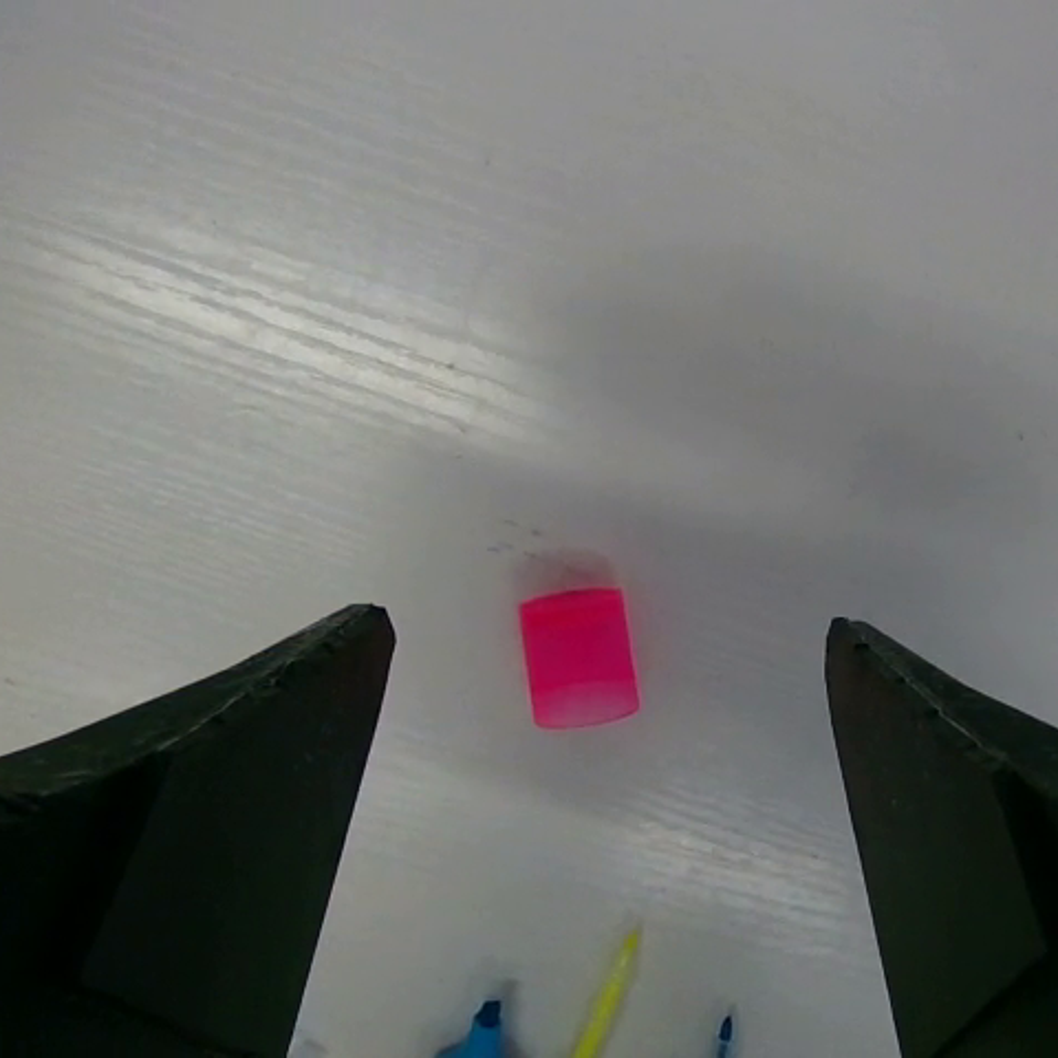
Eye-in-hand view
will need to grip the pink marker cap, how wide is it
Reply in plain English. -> Side to side, the width of the pink marker cap is about 2.5 cm.
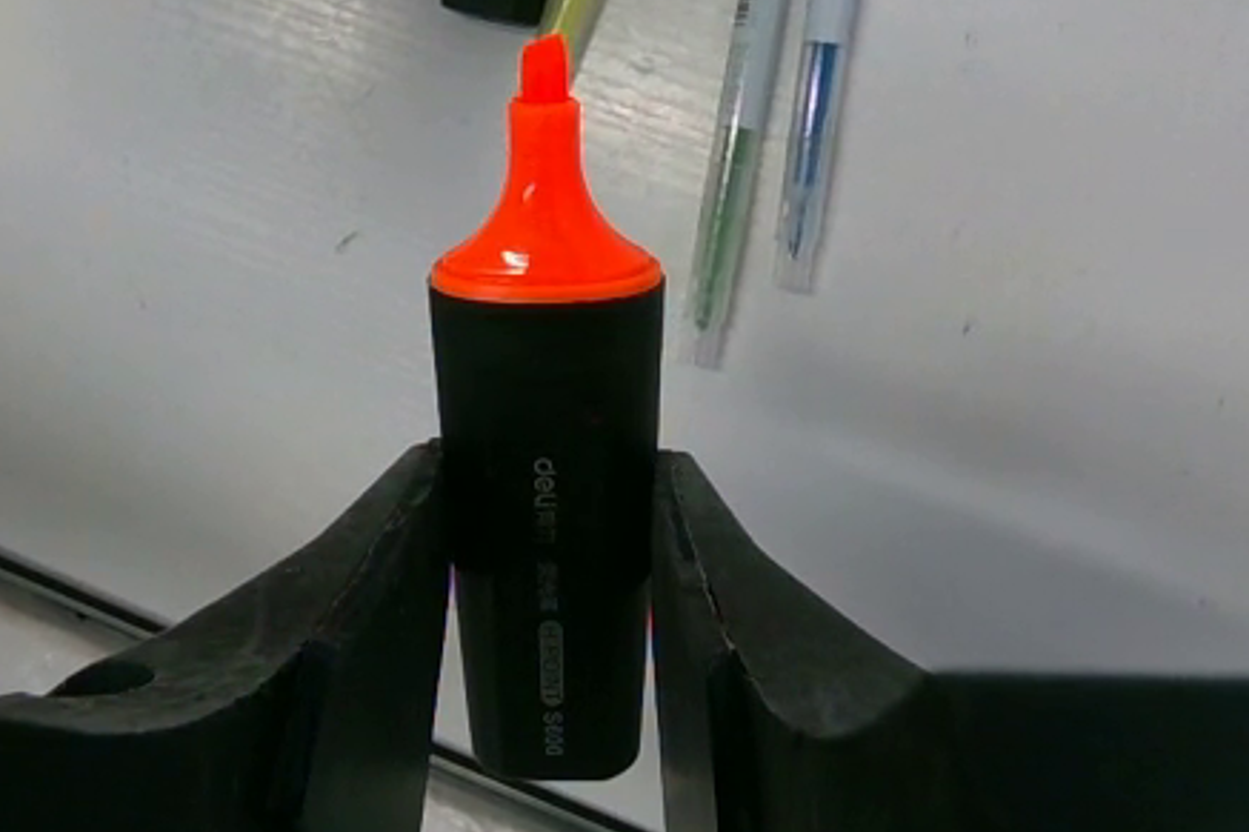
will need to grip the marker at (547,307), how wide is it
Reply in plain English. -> Side to side, the width of the marker at (547,307) is about 2.6 cm.
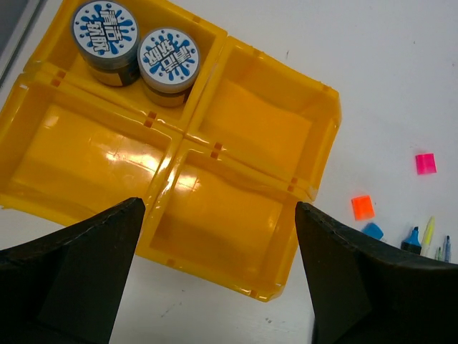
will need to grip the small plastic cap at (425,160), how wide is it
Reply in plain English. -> Side to side, the width of the small plastic cap at (425,160) is about 2.7 cm.
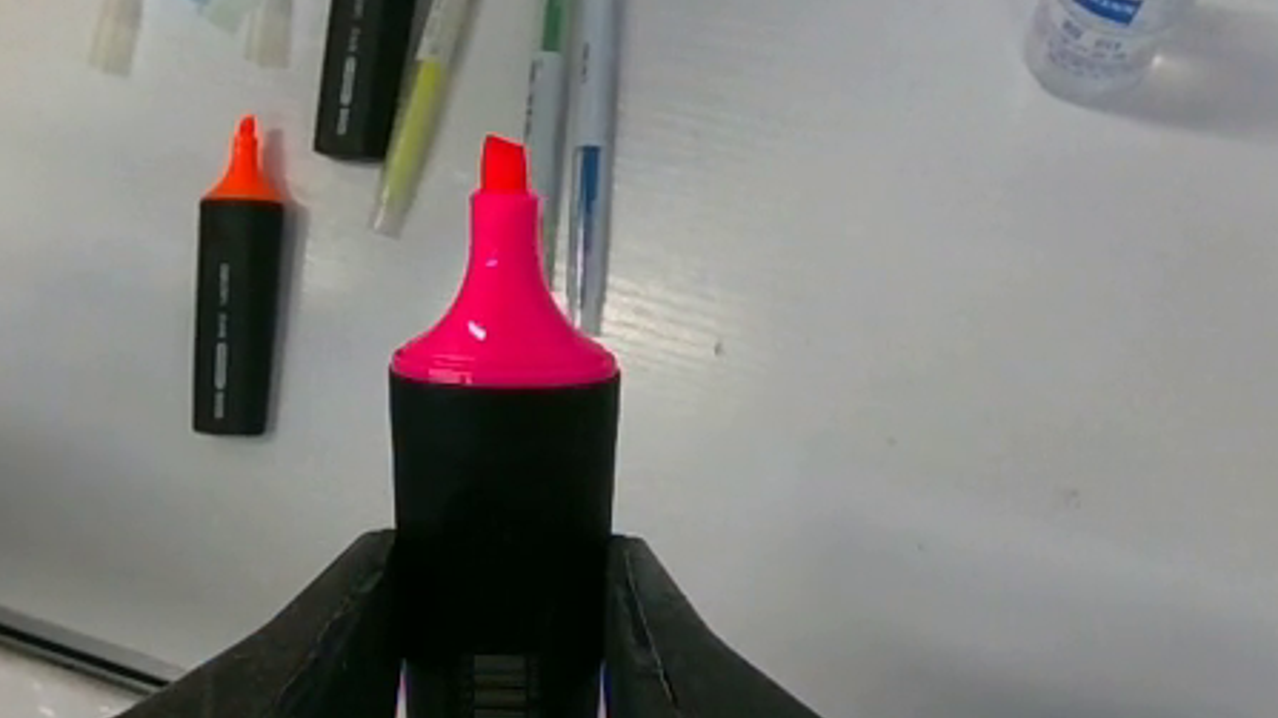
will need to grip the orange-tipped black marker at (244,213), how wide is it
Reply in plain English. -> Side to side, the width of the orange-tipped black marker at (244,213) is about 2.5 cm.
